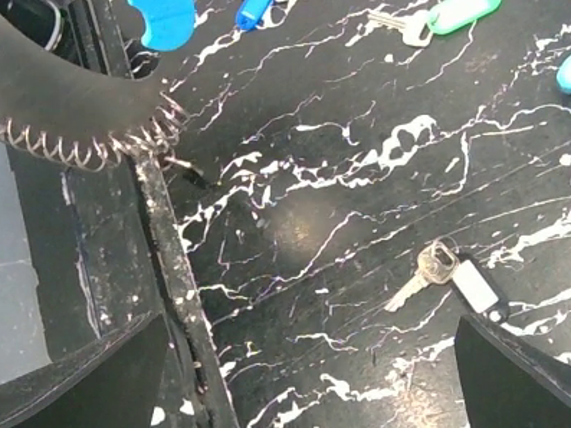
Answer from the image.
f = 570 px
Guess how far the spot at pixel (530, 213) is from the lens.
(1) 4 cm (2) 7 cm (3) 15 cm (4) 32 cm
(4)

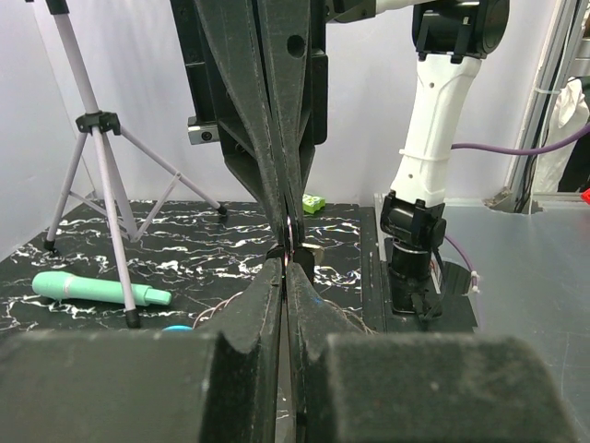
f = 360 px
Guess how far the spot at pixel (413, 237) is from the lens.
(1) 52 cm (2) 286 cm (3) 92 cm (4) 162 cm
(1)

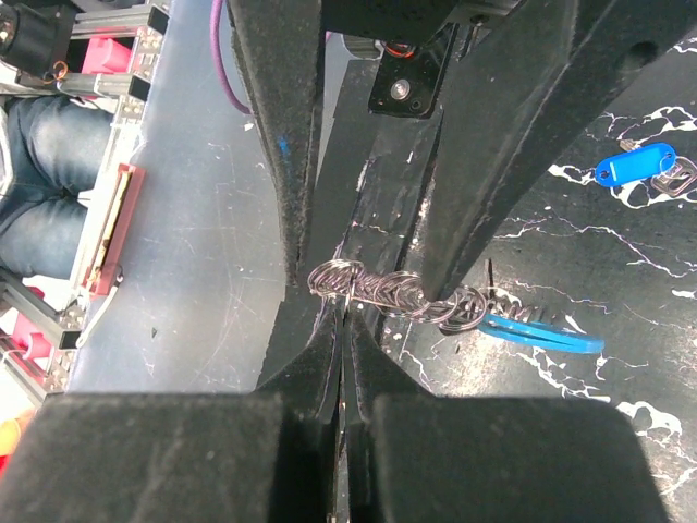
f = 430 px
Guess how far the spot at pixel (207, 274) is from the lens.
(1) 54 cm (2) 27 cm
(1)

